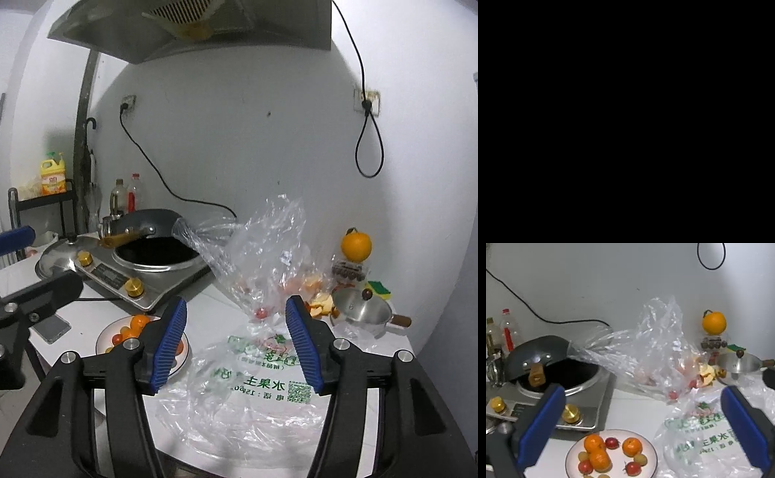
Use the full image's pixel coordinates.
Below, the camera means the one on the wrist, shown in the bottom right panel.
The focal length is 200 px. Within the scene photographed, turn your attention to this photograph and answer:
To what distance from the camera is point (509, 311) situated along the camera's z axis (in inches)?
28.06

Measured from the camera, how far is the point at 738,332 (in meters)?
0.838

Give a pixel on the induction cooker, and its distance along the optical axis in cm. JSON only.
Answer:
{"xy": [584, 392], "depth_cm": 49.9}

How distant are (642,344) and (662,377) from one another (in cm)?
11.5

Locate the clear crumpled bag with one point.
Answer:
[656, 350]

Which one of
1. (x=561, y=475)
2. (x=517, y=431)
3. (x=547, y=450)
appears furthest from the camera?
(x=547, y=450)

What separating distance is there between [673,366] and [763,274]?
2.221 feet

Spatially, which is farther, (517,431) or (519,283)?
(519,283)

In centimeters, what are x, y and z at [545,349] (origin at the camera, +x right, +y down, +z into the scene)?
(-26.7, -2.7, 58.5)

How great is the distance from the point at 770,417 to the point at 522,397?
62.1cm

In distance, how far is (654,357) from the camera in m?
0.543

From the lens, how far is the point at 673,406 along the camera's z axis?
54.3 cm

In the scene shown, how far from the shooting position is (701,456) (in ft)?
1.205

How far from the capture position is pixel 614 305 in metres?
0.781

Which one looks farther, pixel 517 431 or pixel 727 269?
pixel 727 269

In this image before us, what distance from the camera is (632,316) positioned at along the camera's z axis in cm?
80.0

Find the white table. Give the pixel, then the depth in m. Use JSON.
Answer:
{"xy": [630, 409], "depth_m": 0.554}

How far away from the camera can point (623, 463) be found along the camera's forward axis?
14.49 inches

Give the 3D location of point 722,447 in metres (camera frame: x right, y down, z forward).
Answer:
(0.195, 0.198, 0.377)

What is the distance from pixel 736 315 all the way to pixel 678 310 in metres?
0.423
